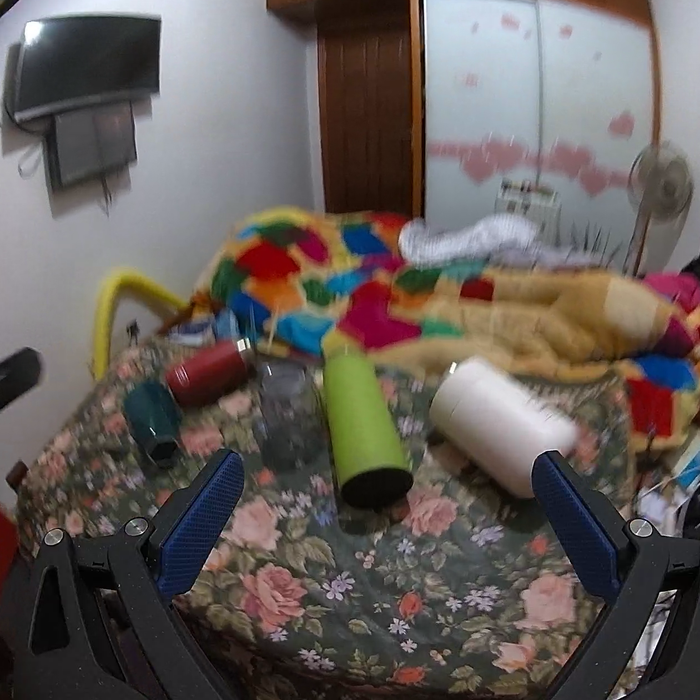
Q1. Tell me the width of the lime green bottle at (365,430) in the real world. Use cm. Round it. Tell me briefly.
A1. roughly 6 centimetres

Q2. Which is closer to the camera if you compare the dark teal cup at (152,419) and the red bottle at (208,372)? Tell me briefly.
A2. The dark teal cup is closest.

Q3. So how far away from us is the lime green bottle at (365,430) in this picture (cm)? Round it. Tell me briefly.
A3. It's 31 centimetres away.

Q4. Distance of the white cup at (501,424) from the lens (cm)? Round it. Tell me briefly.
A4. Around 28 centimetres.

